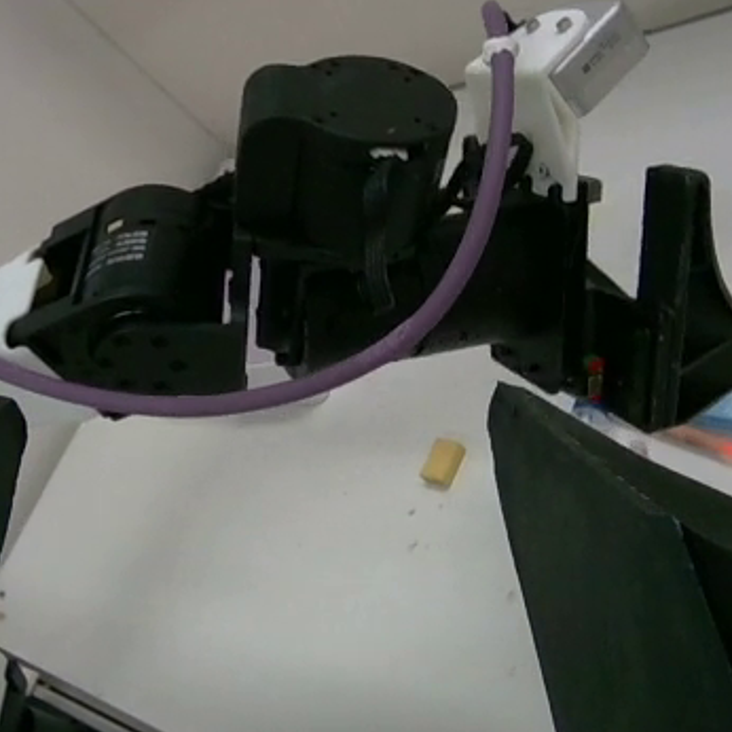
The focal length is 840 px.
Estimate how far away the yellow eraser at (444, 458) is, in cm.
61.8
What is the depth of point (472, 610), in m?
0.54
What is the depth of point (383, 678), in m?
0.56
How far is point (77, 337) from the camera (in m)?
0.30
